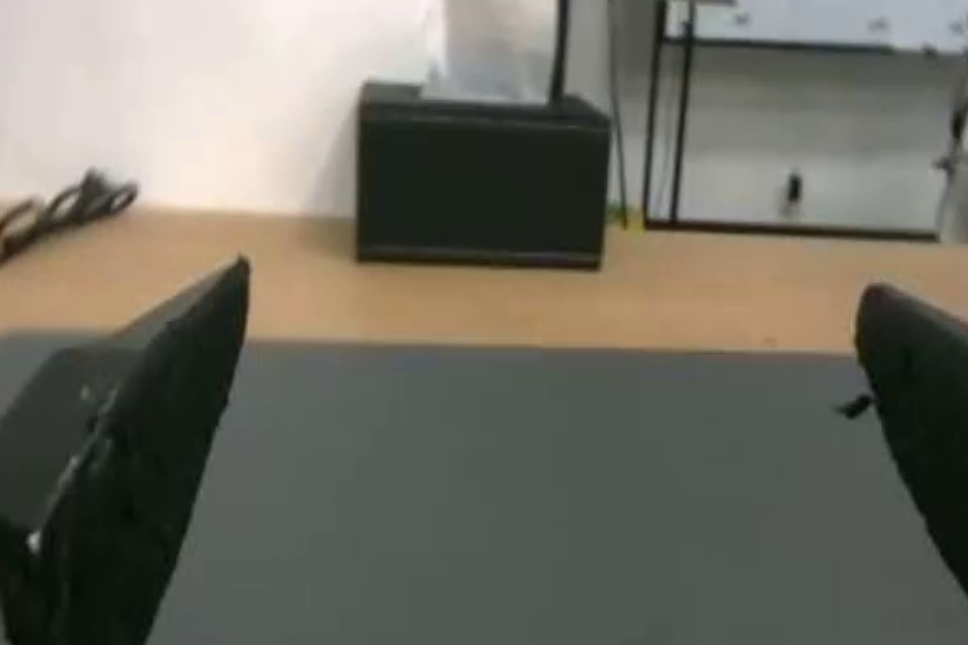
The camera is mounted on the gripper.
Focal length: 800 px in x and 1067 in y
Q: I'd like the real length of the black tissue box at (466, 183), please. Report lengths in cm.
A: 20.1
